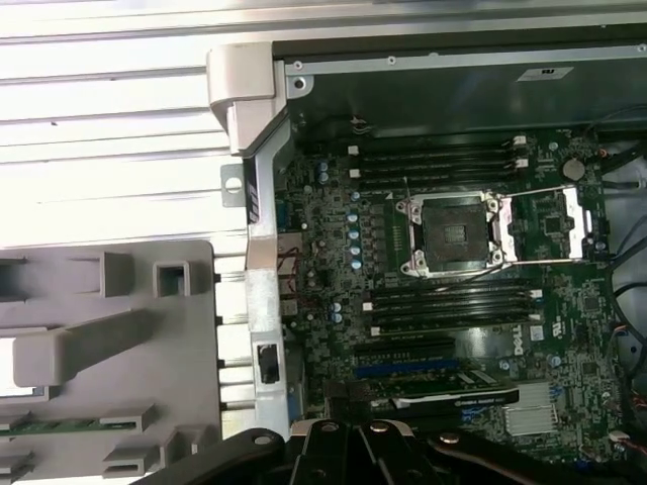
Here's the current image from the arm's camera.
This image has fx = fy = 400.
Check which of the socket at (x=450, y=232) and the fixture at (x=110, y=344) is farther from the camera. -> the socket
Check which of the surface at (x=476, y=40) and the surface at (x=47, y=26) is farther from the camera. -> the surface at (x=47, y=26)
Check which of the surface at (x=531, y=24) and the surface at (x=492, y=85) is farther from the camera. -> the surface at (x=531, y=24)
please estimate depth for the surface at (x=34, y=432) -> around 33.6 centimetres
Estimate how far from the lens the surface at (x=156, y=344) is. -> around 36.4 centimetres
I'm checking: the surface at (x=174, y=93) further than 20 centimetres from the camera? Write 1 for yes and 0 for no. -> 1
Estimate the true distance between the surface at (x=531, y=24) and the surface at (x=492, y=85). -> around 18.6 centimetres
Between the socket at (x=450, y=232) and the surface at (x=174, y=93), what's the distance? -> around 29.0 centimetres
